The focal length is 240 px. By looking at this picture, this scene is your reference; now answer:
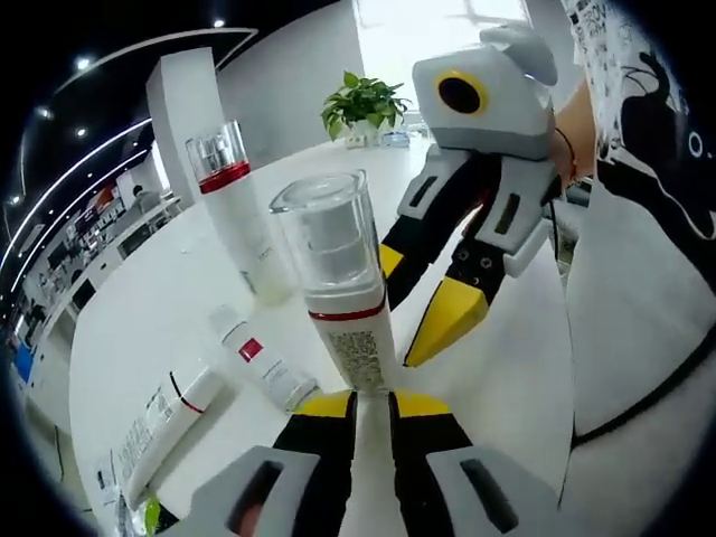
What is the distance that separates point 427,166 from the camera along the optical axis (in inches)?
5.62

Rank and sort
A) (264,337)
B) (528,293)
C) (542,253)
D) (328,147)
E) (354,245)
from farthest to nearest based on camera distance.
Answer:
(328,147)
(542,253)
(528,293)
(264,337)
(354,245)

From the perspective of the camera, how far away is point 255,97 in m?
2.072

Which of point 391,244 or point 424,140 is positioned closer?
point 391,244

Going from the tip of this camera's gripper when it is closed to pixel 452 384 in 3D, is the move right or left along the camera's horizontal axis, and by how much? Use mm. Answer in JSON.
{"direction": "right", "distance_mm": 56}

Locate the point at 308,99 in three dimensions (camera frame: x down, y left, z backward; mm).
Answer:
(-2034, 667, -1967)

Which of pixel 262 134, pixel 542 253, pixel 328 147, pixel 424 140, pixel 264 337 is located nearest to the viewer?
pixel 264 337

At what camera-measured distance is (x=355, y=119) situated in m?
0.847

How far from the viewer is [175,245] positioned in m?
0.431

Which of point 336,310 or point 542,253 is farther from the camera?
point 542,253

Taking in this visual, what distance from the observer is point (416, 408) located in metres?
0.083

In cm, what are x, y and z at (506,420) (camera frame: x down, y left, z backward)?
(8.2, -8.2, -10.6)

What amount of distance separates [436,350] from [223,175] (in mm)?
180

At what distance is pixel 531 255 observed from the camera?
0.307 ft

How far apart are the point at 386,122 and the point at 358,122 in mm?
121

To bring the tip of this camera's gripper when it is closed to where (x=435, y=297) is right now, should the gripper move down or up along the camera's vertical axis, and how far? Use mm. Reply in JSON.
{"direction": "up", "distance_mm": 44}

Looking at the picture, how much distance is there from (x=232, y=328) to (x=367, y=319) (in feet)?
0.430

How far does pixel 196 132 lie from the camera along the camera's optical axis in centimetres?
160.3

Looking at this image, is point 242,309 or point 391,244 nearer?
point 391,244

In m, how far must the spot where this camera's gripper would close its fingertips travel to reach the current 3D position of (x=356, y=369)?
0.026

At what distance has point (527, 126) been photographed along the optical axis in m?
0.076

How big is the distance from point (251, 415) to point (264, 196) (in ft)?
1.780

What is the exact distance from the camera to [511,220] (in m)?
0.096

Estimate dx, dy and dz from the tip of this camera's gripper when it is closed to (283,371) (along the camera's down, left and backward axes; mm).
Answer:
(1, 47, 0)

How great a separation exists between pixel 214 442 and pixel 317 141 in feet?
9.243

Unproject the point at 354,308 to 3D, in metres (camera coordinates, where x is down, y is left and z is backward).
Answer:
(0.008, 0.005, -0.074)

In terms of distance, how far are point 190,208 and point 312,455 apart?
3.423 ft
